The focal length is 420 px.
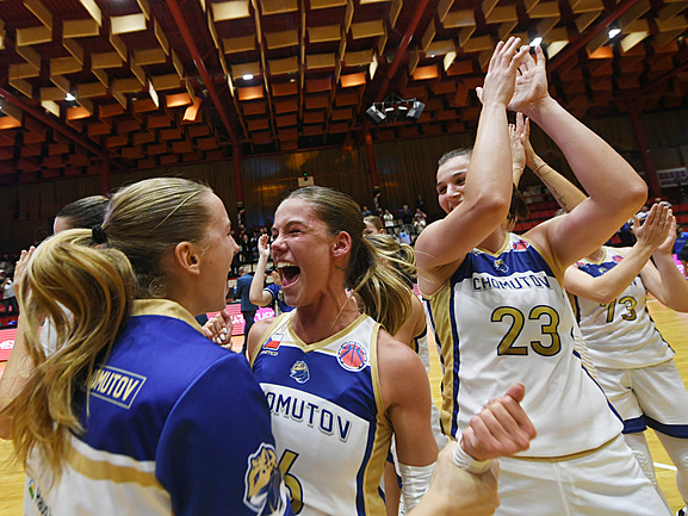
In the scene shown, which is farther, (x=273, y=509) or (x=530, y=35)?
(x=530, y=35)

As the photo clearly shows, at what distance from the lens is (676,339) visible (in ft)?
18.8

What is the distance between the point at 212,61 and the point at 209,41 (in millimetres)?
892

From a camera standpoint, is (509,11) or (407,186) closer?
(509,11)

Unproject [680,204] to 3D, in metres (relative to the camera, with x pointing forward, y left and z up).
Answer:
(16.03, -12.95, 2.07)

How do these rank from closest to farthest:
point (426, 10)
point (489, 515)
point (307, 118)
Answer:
point (489, 515), point (426, 10), point (307, 118)

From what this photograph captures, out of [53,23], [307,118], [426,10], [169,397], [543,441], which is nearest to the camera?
[169,397]

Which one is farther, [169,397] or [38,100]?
[38,100]

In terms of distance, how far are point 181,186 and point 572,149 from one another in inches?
45.2

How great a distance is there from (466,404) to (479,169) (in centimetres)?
78

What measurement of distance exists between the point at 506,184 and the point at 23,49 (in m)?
10.4

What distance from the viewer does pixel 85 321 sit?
0.77 m

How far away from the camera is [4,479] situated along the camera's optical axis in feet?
11.1

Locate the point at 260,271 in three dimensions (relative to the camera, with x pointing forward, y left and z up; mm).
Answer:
(3492, 688, -108)

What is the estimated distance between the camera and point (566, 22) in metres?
9.96

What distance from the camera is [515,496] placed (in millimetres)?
1263

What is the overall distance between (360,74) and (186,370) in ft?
37.7

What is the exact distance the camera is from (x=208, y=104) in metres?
12.7

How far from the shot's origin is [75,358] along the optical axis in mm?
732

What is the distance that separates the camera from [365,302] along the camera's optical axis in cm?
155

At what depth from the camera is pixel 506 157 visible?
3.81ft

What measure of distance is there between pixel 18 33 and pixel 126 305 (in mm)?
9696

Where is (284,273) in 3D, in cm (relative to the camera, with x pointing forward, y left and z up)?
(144, 20, -5)
